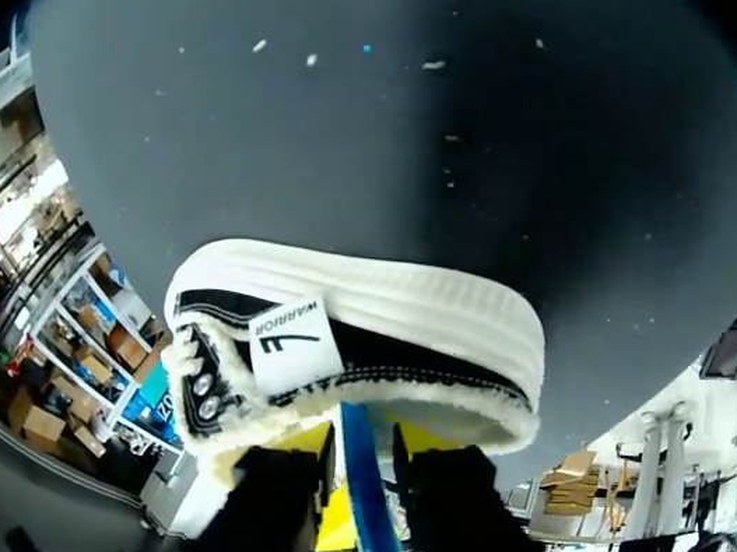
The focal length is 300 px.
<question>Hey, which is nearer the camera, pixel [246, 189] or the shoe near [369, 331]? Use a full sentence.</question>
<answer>Measured from the camera, the closer of pixel [246, 189] and the shoe near [369, 331] is the shoe near [369, 331].</answer>
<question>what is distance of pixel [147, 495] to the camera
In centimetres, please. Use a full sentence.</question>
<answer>In camera coordinates, pixel [147, 495] has a depth of 245.8 centimetres.</answer>
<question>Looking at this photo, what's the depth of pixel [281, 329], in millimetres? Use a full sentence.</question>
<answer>The distance between the lens and pixel [281, 329] is 111 millimetres.</answer>
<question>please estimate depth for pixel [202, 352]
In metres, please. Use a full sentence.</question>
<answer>The z-distance from the camera to pixel [202, 352] is 0.126 metres.</answer>
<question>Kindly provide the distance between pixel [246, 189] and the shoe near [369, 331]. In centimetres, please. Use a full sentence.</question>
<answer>Measured point to point, pixel [246, 189] and the shoe near [369, 331] are 9.0 centimetres apart.</answer>
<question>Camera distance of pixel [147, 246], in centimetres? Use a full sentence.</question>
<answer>The distance between the lens and pixel [147, 246] is 24.3 centimetres.</answer>
